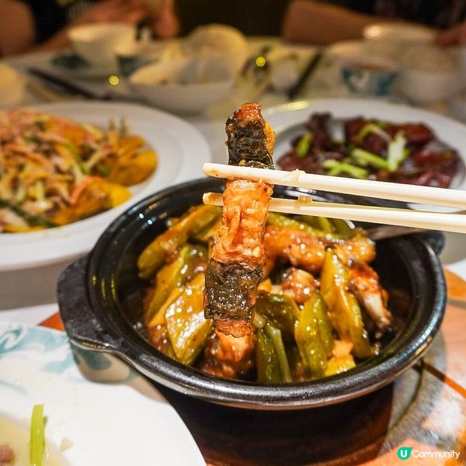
Prompt: Of the black clay pot and the green vegetable piece at pixel (343, 305), name the bigger one.
Response: the black clay pot

Prompt: How far off is the green vegetable piece at pixel (343, 305) from whoever took this picture? Roughly is fine. Don't use digits.
Response: four hundred thirty-three millimetres

Prompt: Depth to the black clay pot, please. Roughly is fine. Don't use digits.
Response: four hundred three millimetres

